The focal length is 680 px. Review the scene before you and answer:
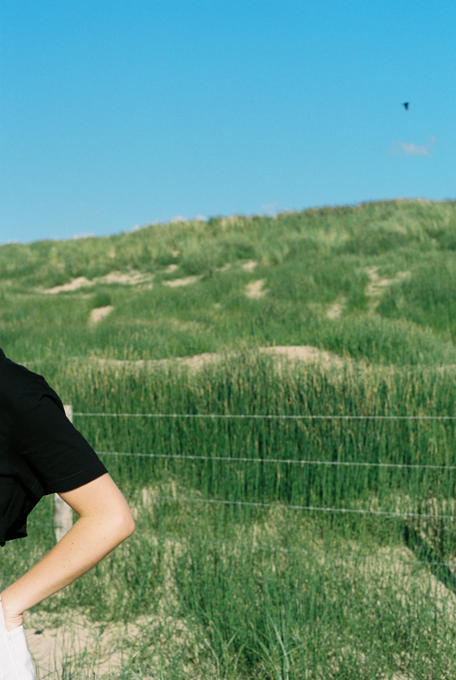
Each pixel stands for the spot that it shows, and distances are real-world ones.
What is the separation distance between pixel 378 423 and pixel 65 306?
12440 millimetres

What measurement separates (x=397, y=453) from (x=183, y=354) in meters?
5.56

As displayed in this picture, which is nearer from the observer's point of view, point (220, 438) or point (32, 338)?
point (220, 438)

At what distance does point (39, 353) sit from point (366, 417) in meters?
7.36

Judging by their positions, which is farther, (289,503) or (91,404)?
(91,404)

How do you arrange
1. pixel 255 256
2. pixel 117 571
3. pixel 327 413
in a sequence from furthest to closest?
pixel 255 256 → pixel 327 413 → pixel 117 571

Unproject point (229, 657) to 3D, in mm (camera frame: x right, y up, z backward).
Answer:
(4, -1130, -2424)

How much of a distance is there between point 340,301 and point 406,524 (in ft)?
35.0

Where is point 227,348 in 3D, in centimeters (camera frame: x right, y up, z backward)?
(0, -10, -800)

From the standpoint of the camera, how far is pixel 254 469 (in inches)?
172

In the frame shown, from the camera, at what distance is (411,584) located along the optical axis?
107 inches

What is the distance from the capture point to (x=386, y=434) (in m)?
4.42

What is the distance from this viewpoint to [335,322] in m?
10.7

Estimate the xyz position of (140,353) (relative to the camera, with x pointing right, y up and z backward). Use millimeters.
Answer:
(-1235, -186, -9594)

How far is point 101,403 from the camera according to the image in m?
5.44

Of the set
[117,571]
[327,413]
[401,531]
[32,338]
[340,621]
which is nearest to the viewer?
[340,621]

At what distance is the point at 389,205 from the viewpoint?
28.9 m

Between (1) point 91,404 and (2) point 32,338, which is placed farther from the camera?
(2) point 32,338

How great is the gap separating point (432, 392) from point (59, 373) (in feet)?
12.1

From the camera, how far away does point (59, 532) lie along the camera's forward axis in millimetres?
3615

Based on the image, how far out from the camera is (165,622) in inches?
107

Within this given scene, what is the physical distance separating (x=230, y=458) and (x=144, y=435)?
3.37ft

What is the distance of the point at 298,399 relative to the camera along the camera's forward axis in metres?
4.77
